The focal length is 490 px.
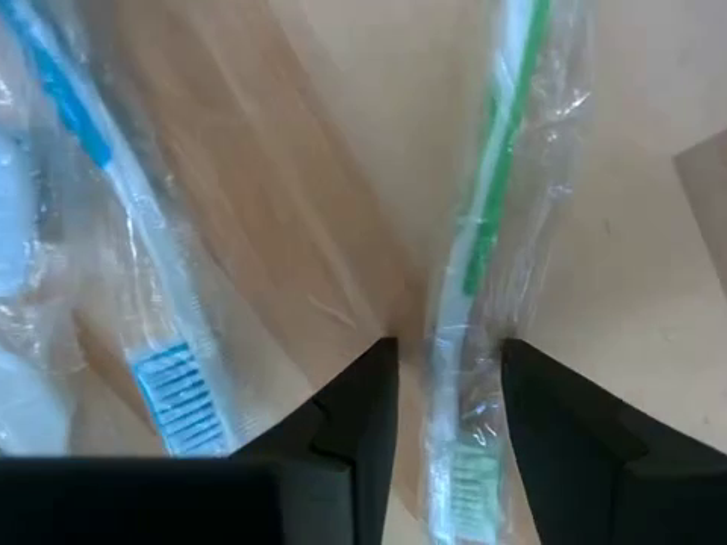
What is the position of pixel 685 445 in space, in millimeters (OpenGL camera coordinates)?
(40, -22, -58)

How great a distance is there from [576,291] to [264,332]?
0.068m

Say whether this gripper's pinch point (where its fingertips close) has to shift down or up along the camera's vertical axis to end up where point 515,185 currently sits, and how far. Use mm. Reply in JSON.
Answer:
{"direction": "up", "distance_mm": 36}

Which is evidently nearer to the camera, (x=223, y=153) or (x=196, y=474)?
(x=196, y=474)

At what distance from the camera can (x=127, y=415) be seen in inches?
4.97

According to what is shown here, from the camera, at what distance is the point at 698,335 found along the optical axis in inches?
3.91

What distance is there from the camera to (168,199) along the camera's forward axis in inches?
4.03

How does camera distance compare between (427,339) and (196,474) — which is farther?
(427,339)

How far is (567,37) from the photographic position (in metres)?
0.082

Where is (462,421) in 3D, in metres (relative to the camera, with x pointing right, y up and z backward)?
(0.024, -0.035, -0.114)

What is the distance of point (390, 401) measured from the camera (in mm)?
83

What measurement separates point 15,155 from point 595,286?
11.2 centimetres

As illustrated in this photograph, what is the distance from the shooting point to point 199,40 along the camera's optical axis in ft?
0.295

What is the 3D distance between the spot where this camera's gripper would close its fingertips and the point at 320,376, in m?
0.030

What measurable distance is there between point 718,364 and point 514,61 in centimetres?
7.9

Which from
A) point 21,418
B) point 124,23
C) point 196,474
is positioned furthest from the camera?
point 21,418

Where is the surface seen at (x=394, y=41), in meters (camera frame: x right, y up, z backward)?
(0.006, 0.040, -0.086)

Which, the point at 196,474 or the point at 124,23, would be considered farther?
the point at 124,23

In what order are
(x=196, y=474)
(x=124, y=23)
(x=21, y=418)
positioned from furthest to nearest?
(x=21, y=418), (x=124, y=23), (x=196, y=474)

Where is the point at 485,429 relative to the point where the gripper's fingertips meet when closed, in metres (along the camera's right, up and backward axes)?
(0.010, -0.018, -0.007)

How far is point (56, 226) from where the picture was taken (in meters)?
0.105

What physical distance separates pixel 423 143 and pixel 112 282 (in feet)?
0.241

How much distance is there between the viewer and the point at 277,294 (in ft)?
0.354

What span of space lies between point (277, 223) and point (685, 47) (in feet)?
0.266

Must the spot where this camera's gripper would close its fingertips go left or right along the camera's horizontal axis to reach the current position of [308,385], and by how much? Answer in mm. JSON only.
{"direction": "left", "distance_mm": 32}

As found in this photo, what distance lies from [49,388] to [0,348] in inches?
0.49

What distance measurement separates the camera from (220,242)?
105mm
